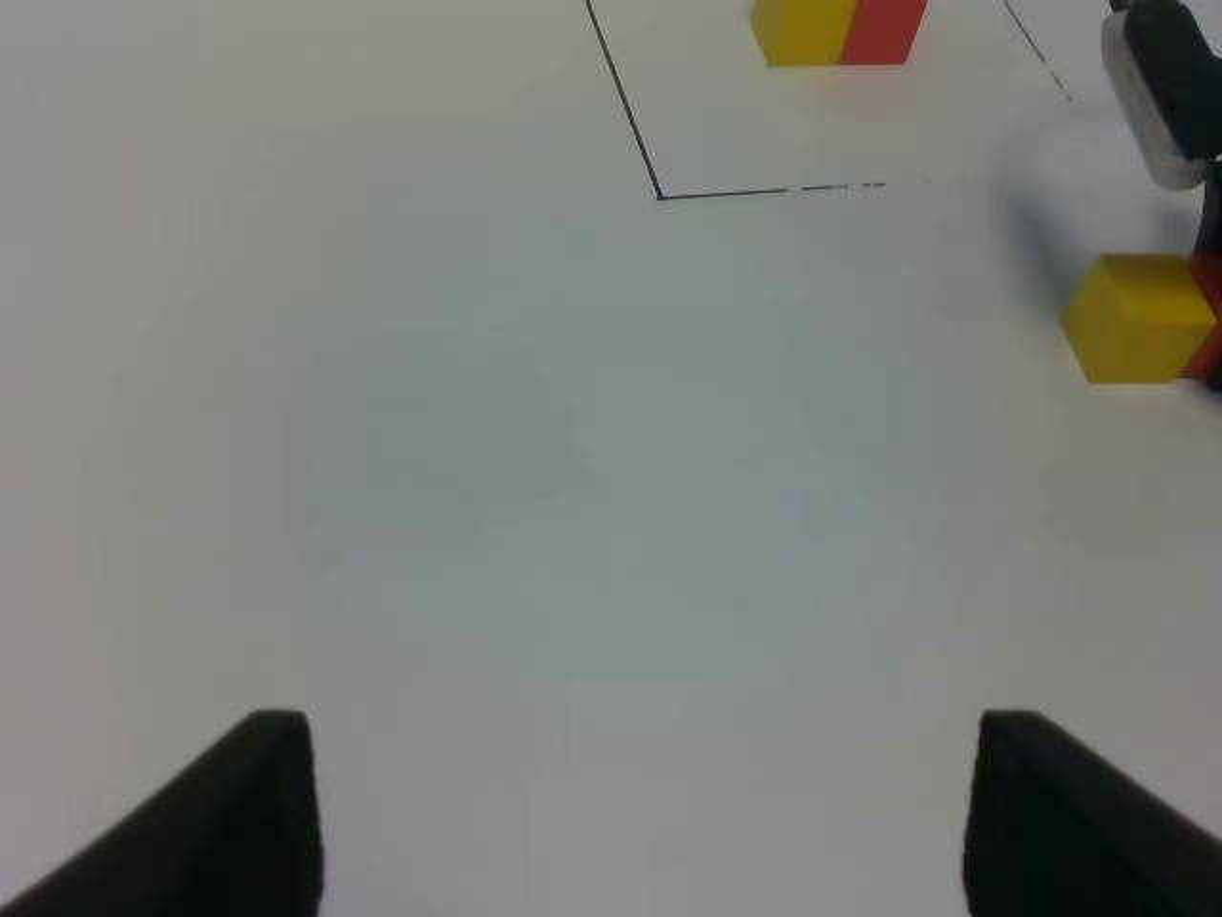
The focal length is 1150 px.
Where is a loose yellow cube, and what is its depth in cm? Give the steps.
Pixel: (1140, 316)
Edges: (1141, 255), (1141, 383)
Size in pixels = 383 − 255 = 128 px
Real size ≈ 5.1 cm
Distance from the camera = focal length × real size / size in pixels = 1150 × 5.1 / 128 = 45.8 cm
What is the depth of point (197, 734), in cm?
33.6
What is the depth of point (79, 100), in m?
0.506
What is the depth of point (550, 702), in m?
0.356
